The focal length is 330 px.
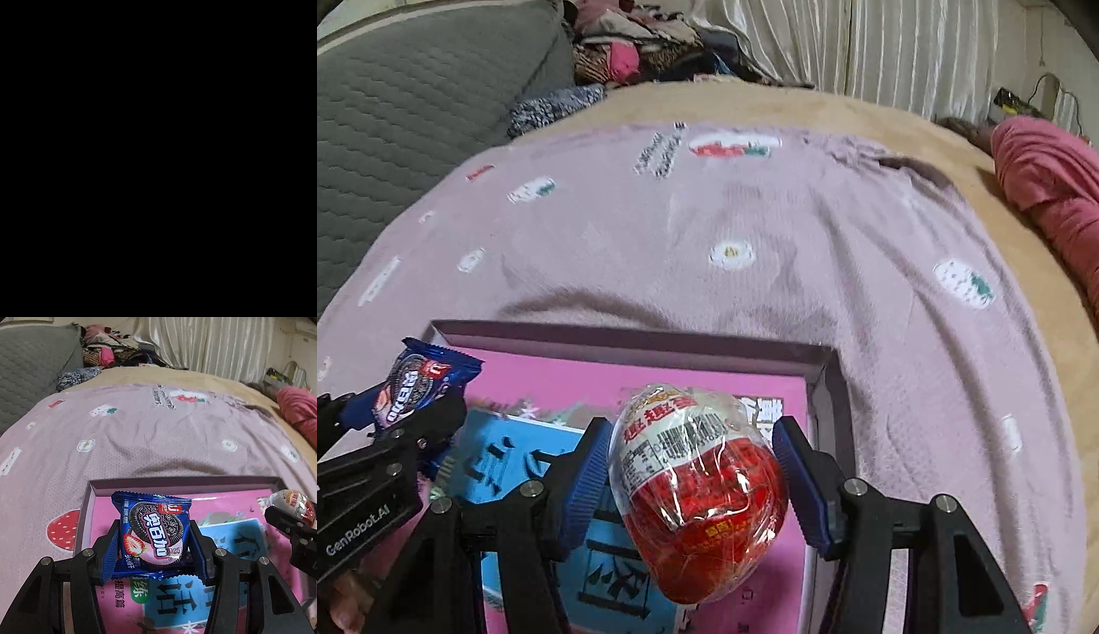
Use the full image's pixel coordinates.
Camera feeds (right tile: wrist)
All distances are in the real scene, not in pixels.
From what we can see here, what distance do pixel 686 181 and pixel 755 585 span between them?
0.374m

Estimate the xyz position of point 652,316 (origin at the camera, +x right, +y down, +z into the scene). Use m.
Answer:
(-0.037, -0.001, 0.222)

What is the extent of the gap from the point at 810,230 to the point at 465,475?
0.332 meters

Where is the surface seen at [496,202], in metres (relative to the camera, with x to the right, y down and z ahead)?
(-0.289, -0.164, 0.365)

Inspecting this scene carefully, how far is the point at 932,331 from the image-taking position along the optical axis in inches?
8.24

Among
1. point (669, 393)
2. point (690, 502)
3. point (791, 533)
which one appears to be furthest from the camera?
point (791, 533)

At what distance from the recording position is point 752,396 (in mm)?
185

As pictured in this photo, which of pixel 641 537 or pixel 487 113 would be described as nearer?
pixel 641 537

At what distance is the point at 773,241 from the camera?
0.271 m

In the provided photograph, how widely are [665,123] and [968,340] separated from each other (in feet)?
1.921

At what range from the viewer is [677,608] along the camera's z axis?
11.0 centimetres

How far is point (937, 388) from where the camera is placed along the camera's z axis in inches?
7.01

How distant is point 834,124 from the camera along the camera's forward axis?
2.037 ft

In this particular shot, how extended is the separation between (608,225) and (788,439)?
26.9 centimetres

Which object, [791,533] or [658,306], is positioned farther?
[658,306]

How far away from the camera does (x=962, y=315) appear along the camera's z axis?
0.714 ft

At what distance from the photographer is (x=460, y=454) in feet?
0.517

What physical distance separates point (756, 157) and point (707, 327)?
30.4 centimetres

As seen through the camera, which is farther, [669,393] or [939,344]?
[939,344]

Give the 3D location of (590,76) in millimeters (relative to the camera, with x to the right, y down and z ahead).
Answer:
(-488, -1058, 1070)

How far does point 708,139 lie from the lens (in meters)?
0.473

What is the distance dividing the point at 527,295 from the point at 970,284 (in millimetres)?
406

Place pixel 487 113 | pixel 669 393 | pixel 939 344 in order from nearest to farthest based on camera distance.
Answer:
pixel 669 393 < pixel 939 344 < pixel 487 113
